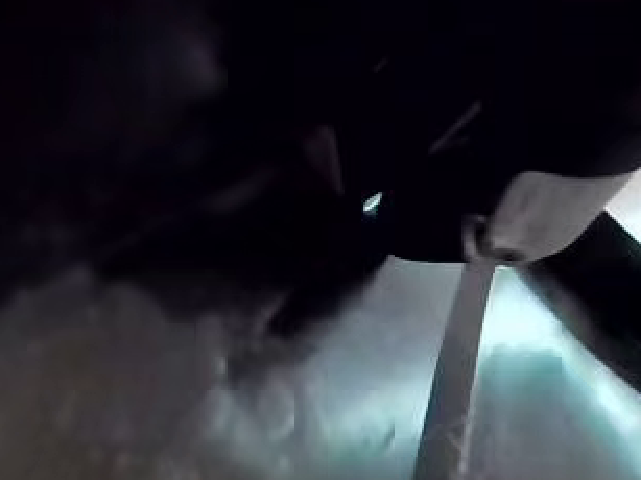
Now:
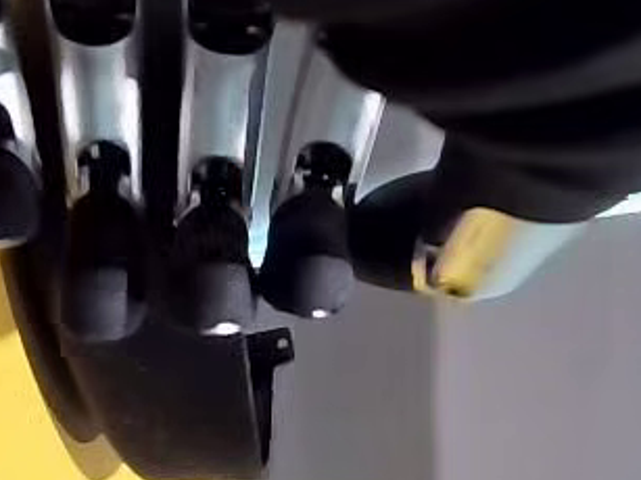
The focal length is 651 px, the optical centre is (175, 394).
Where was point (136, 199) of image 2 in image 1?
moved
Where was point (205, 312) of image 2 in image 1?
moved
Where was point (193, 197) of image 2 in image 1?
moved
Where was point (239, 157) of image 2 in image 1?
moved
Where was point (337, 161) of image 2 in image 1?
moved
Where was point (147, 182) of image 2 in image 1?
moved
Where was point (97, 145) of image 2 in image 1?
moved
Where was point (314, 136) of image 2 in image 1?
moved
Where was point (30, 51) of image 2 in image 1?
moved
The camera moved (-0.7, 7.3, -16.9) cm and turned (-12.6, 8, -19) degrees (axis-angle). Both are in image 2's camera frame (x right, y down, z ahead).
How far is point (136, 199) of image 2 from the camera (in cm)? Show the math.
Match in image 1: it moved, so can't triangulate
Depth by eye ≈ 9.9 cm
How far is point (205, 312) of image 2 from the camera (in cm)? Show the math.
Match in image 1: it moved, so can't triangulate
Depth by eye ≈ 9.2 cm
